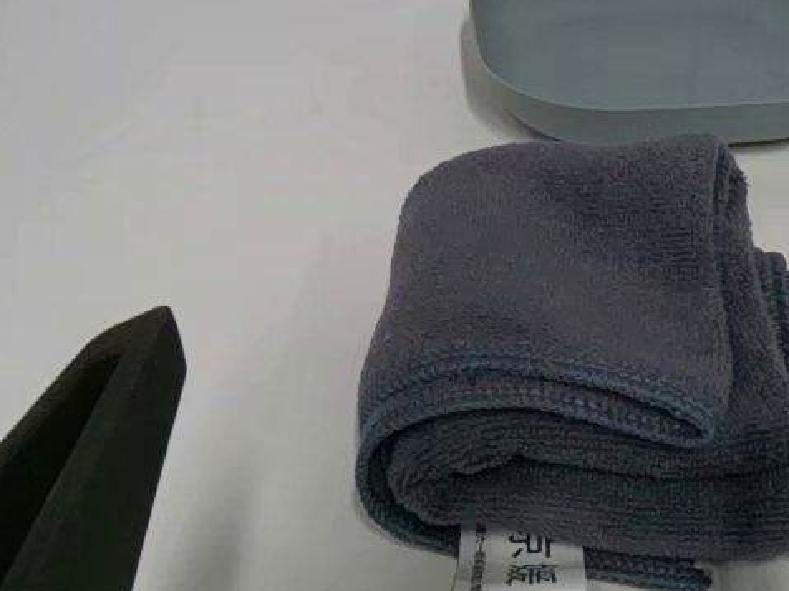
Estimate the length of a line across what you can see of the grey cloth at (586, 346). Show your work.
Actual span ≈ 9.8 cm
Opposite edges: (573, 145), (603, 581)
Span in the image = √((603 − 573)² + (581 − 145)²) = 437 px
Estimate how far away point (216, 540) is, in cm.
22.4
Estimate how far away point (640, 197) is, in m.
0.229
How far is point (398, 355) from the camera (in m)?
0.202
